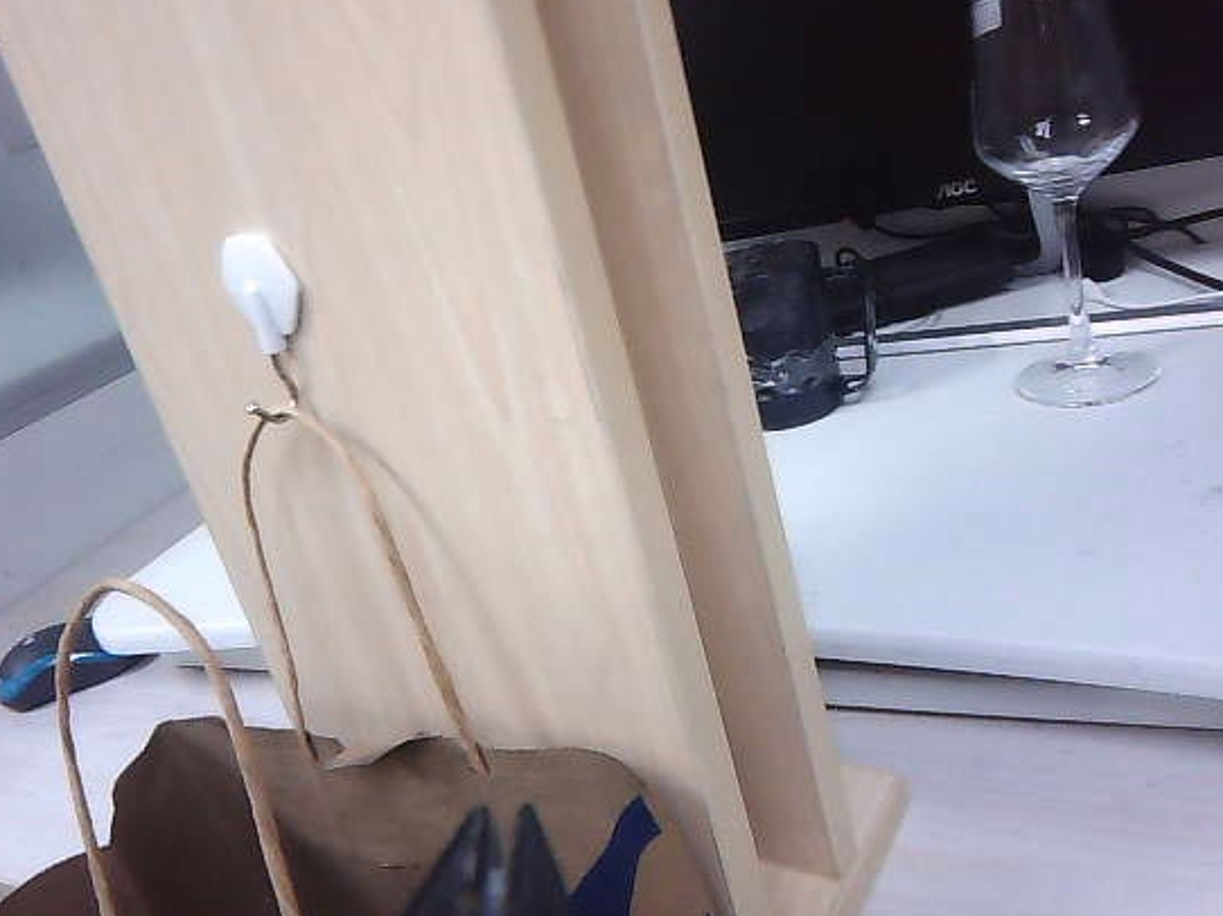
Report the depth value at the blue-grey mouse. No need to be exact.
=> 667 mm
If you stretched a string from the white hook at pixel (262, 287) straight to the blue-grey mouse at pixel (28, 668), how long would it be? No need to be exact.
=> 509 mm
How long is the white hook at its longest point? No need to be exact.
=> 31 mm
